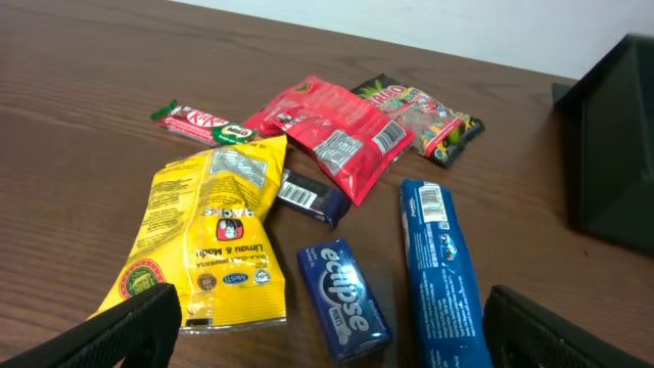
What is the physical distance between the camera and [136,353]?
0.265 feet

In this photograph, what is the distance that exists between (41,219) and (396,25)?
547 millimetres

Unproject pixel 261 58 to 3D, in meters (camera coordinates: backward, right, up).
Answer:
(-0.468, -0.097, 0.178)

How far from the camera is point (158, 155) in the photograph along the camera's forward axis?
31.2 cm

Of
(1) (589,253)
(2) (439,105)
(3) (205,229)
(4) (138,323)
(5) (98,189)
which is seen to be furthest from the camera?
(2) (439,105)

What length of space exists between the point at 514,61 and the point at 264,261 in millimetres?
582

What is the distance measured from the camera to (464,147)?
0.379 m

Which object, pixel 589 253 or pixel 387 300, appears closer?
pixel 387 300

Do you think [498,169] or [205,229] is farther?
[498,169]

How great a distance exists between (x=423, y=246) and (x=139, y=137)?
284 millimetres

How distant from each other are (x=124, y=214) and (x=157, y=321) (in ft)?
0.701

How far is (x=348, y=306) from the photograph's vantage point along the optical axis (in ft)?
0.699

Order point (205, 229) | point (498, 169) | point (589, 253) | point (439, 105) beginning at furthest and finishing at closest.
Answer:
point (439, 105), point (498, 169), point (589, 253), point (205, 229)

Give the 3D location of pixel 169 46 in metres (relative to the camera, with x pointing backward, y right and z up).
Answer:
(-0.457, -0.223, 0.192)

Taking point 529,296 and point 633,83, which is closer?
point 529,296

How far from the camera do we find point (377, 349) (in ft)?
0.674

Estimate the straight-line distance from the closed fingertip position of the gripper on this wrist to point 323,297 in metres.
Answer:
0.128

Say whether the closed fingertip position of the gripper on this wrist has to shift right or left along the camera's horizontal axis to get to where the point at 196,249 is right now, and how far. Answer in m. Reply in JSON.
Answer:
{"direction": "left", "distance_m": 0.080}

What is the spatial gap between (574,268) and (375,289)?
183 millimetres

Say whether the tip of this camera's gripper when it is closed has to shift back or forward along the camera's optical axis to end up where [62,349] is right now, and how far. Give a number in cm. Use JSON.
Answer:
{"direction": "back", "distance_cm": 3.6}

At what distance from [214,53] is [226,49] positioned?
0.022 meters

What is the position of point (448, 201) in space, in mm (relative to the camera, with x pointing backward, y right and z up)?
(-260, 93, -14)

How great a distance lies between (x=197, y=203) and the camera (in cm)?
22.4

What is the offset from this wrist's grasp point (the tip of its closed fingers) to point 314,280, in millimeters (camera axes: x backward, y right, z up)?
(-129, -10, -31)

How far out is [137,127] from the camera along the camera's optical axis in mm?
334

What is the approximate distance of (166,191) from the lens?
0.789 ft

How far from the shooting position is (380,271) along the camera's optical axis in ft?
0.849
